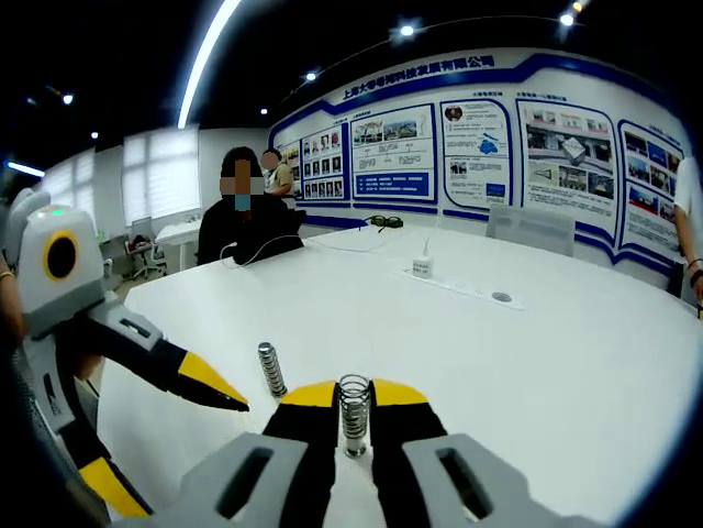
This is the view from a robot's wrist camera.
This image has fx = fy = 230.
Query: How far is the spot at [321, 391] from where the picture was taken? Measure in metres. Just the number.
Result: 0.087
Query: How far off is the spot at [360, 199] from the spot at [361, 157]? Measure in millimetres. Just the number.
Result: 544
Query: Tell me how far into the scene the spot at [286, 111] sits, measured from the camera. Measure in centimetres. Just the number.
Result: 340.6
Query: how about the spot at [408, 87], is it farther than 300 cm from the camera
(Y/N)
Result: N.
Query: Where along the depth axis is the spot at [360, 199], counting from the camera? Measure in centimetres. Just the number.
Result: 285.5
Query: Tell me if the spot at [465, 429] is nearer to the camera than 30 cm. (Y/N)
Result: Y.
